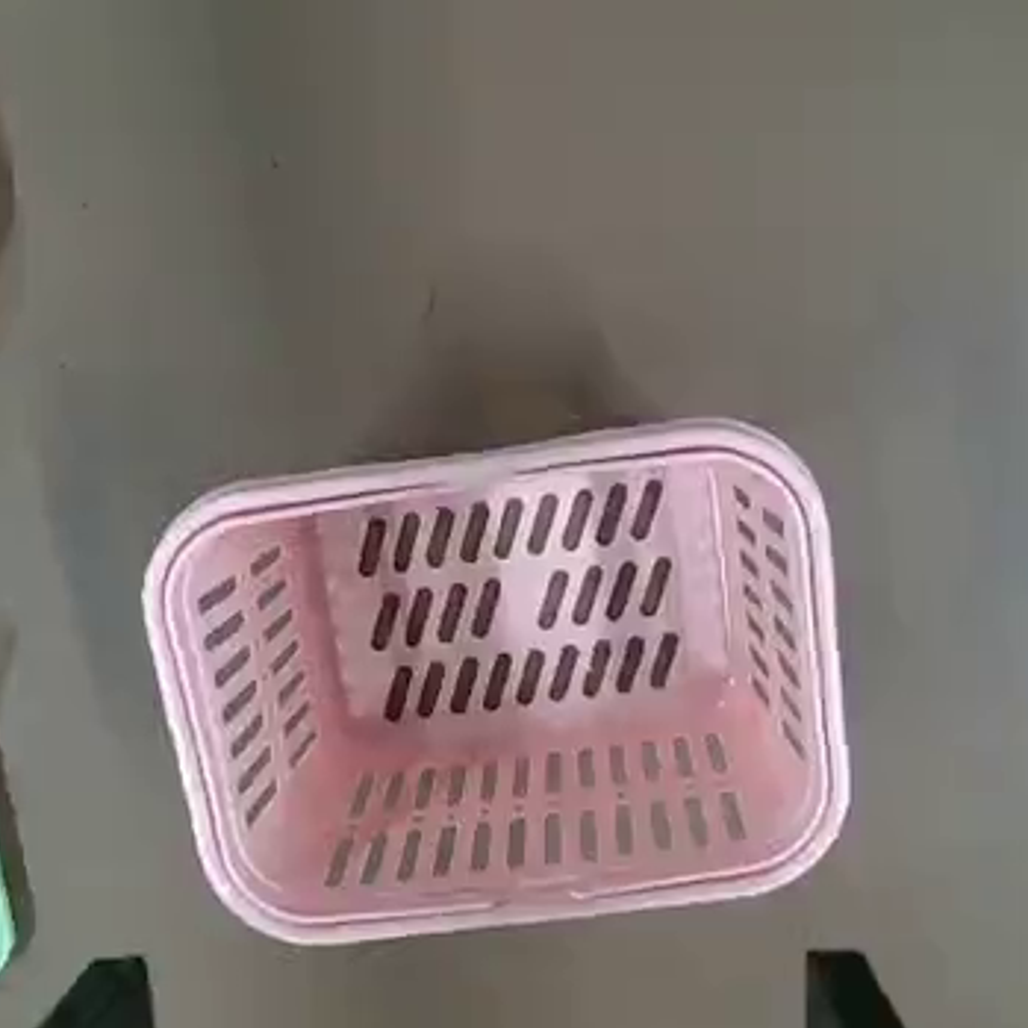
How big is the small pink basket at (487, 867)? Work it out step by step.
True span ≈ 27.5 cm
Opposite edges: (170, 727), (836, 644)
Span in pixels = √((836 − 170)² + (727 − 644)²) = 671 px
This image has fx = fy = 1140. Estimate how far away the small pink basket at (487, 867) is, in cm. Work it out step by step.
Distance = focal length × true span ÷ span in pixels = 1140 × 27.5 ÷ 671 = 46.7 cm
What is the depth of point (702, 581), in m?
0.61
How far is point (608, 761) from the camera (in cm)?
59.3
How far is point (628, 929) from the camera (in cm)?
65.2
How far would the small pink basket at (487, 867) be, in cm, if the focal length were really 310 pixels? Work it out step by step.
Distance = focal length × true span ÷ span in pixels = 310 × 27.5 ÷ 671 = 12.7 cm
